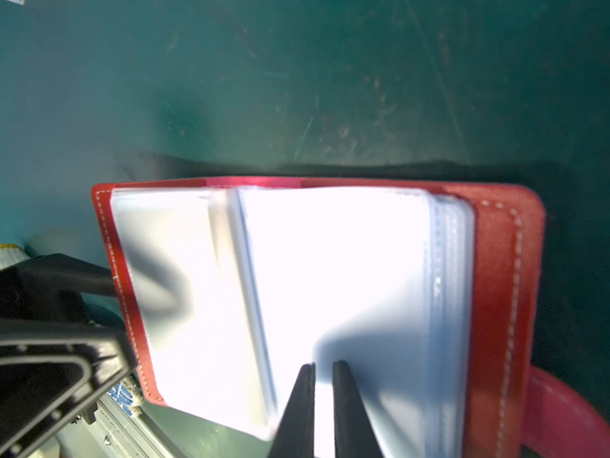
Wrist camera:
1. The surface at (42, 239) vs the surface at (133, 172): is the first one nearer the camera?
no
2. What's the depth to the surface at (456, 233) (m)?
0.062
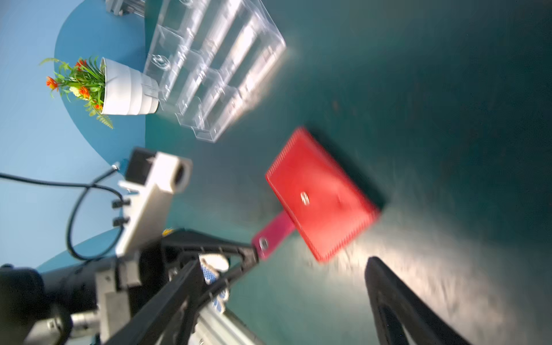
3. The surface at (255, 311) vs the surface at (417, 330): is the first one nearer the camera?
no
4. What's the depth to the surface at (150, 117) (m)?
0.590
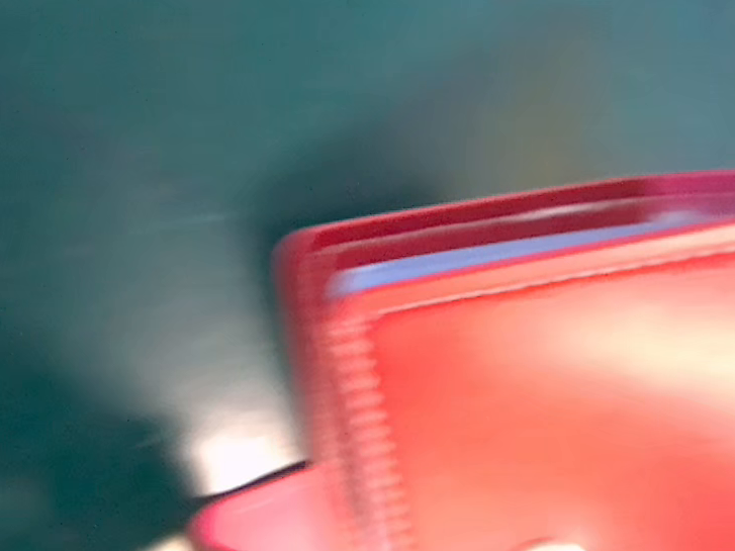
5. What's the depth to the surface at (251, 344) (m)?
0.114
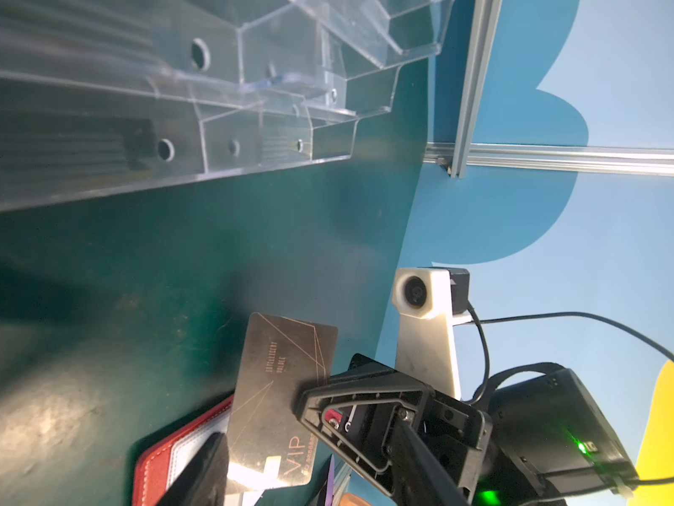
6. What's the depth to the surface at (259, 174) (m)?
0.150
